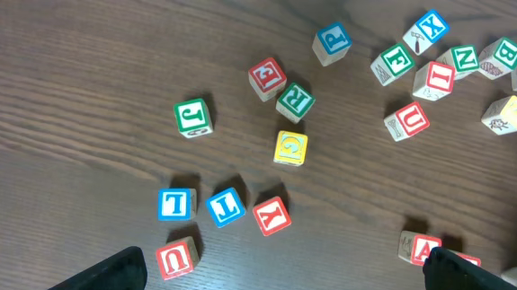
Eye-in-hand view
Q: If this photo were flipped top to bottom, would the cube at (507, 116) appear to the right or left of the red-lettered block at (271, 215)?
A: Right
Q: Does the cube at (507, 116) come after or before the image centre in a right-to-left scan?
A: Before
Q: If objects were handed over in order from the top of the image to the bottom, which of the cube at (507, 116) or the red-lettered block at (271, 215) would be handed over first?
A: The cube
